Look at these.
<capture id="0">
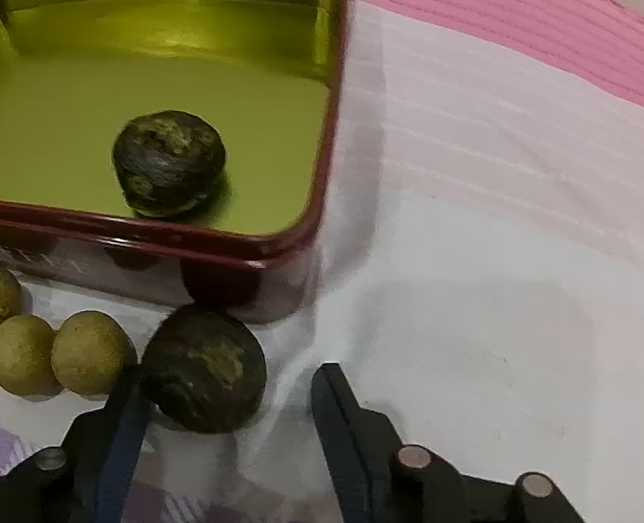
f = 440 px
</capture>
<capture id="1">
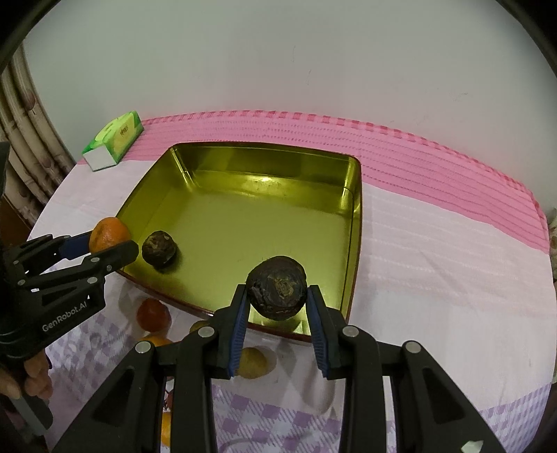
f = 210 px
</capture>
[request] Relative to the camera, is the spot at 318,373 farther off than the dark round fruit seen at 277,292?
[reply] Yep
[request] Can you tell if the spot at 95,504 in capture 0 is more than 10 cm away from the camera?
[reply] Nope
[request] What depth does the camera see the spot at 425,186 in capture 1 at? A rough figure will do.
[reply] I'd say 24 cm.
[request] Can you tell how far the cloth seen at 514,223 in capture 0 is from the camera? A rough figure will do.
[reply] It's roughly 16 cm from the lens.
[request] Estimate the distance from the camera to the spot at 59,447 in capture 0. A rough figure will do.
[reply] The spot at 59,447 in capture 0 sits about 7 cm away.
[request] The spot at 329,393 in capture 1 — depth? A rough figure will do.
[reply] Close to 13 cm.
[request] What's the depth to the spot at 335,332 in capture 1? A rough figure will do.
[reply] Around 8 cm.
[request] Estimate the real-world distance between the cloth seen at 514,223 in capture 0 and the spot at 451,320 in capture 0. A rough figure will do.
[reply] Roughly 5 cm in a straight line.
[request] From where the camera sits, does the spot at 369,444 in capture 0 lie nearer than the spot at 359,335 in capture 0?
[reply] Yep
